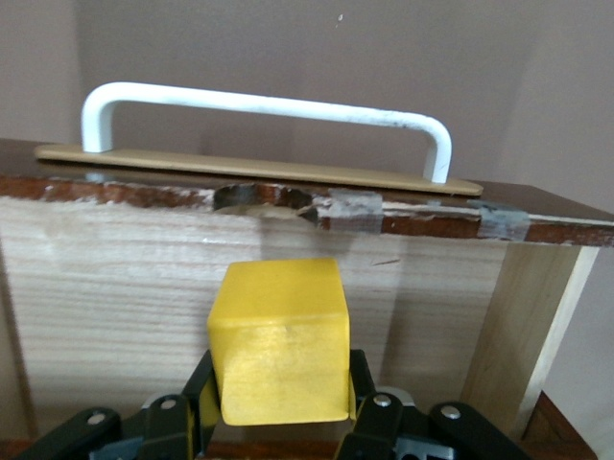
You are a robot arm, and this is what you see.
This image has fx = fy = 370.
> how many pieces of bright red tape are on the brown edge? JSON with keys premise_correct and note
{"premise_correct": false, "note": "The tape visible on the brown edge is grey, not bright red."}
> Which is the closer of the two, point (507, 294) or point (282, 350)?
Point (282, 350).
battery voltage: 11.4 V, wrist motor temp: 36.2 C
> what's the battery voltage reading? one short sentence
The battery voltage is 11.4 V.
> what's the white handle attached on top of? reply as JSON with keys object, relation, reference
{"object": "white handle", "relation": "on", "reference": "flat tan strip"}
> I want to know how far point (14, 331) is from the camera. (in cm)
~22.2 cm.
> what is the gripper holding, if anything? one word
Block
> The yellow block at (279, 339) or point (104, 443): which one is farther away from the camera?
The yellow block at (279, 339).
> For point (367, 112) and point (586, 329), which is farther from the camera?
Point (586, 329).
